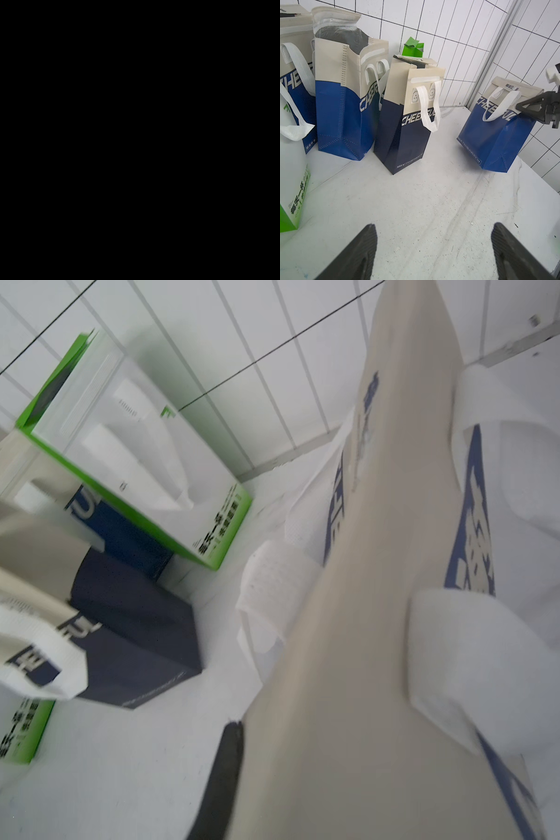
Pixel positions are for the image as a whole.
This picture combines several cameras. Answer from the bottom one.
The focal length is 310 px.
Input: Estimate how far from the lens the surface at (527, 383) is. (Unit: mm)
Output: Approx. 393 millimetres
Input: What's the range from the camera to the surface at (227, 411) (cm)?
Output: Approx. 45.6 centimetres
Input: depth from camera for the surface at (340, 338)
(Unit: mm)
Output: Approx. 399 millimetres
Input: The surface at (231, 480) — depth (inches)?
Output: Approx. 17.1 inches
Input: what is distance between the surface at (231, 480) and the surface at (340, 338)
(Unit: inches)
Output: Approx. 8.3 inches
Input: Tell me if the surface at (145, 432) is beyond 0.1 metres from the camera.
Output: Yes
